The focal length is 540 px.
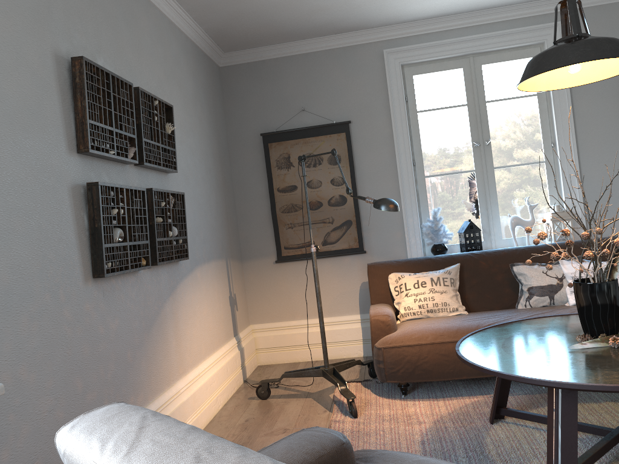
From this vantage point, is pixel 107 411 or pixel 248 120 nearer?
pixel 107 411

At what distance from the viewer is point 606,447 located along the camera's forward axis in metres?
2.23

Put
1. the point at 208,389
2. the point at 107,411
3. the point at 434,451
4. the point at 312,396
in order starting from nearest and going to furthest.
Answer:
the point at 107,411 < the point at 434,451 < the point at 208,389 < the point at 312,396

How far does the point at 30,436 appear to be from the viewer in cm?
181

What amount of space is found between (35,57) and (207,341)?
2.13 m

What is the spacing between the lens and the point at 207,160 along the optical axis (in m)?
4.08

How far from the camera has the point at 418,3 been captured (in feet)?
13.4

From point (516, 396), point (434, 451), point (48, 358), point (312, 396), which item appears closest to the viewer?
point (48, 358)

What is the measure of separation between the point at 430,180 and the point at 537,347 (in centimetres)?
236

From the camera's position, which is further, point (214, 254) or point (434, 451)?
point (214, 254)

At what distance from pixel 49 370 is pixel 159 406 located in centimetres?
89

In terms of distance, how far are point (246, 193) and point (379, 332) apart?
1909 mm

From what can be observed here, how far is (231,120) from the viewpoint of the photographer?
473cm

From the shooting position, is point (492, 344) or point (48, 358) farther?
point (492, 344)

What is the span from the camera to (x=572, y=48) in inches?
86.2

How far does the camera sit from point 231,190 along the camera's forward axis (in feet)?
15.3

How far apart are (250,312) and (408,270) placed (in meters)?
1.54

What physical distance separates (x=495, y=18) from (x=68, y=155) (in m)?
3.62

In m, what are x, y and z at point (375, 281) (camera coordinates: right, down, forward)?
(0.49, 0.39, 3.97)

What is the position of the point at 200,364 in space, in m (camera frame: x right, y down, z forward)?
(-0.69, 0.87, 3.43)

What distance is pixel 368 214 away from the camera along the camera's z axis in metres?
4.58

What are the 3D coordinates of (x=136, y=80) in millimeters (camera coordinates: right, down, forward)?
(-964, -830, 2995)

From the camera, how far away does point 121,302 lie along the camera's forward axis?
8.30ft
